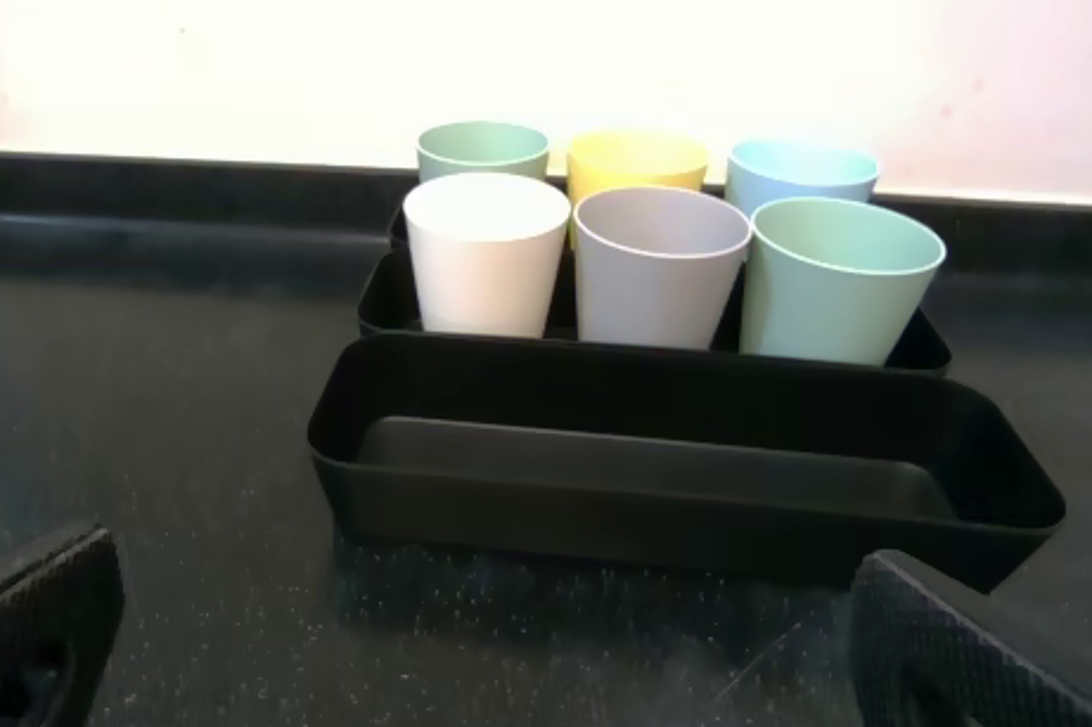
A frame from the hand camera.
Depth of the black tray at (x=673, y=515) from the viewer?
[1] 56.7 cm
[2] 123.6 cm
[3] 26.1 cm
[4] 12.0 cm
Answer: 3
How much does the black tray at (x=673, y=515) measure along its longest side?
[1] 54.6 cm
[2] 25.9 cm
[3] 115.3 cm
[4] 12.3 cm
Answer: 2
